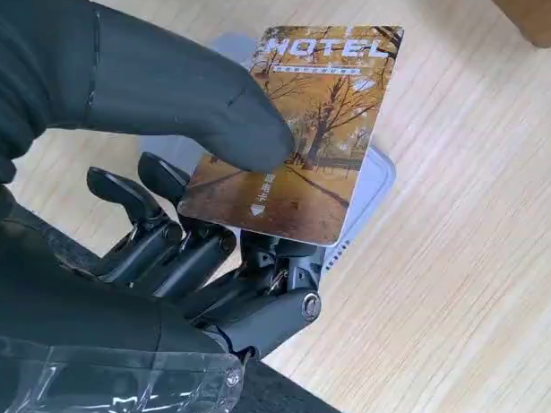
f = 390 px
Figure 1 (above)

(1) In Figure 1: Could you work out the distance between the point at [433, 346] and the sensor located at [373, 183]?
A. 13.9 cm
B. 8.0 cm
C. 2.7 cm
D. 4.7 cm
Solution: A
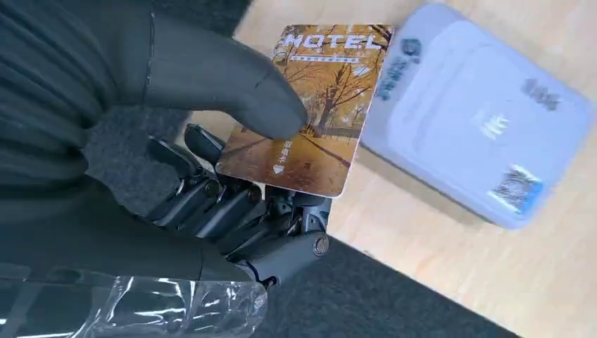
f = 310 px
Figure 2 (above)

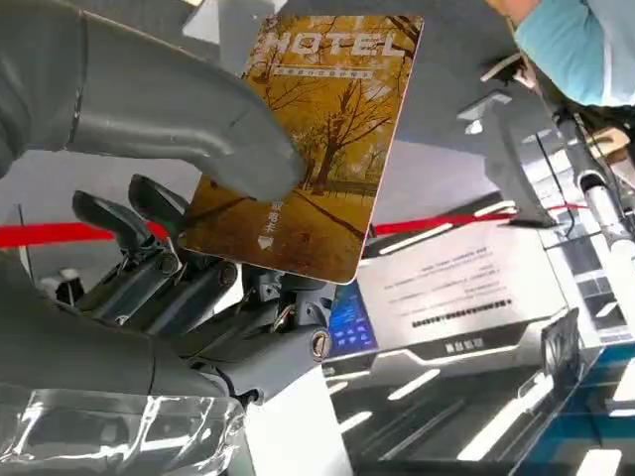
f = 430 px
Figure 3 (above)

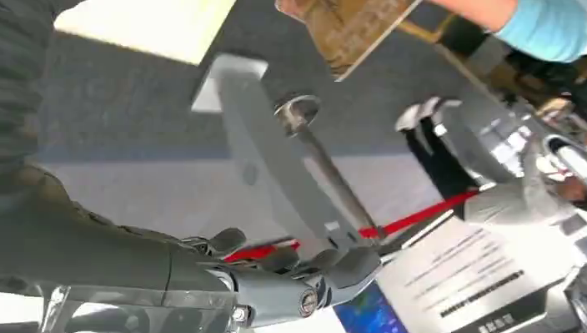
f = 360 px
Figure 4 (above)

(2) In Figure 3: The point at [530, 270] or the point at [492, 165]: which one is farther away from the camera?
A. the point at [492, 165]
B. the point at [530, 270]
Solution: B
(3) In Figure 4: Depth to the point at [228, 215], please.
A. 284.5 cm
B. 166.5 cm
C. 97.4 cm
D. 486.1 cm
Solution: A
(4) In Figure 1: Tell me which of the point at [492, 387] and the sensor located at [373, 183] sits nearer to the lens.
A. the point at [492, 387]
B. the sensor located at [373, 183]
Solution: B
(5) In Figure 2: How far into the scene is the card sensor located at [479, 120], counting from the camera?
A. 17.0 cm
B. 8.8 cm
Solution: A
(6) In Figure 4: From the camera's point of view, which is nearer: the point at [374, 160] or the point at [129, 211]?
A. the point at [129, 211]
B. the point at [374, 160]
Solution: A
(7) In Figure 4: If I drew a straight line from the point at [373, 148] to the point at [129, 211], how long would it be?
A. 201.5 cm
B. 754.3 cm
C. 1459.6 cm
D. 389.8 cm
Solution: A
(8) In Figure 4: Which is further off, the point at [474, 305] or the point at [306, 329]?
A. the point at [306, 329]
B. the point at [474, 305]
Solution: B
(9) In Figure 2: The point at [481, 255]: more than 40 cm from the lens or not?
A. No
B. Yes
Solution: A
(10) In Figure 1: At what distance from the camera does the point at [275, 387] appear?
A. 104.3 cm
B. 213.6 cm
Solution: A
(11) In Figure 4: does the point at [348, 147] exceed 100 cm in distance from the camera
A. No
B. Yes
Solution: B
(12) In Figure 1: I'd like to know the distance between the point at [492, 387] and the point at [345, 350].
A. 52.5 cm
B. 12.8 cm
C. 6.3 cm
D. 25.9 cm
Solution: B
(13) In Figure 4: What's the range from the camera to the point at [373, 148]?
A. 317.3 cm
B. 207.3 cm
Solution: A
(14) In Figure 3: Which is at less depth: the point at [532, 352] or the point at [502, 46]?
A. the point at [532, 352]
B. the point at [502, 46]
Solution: B
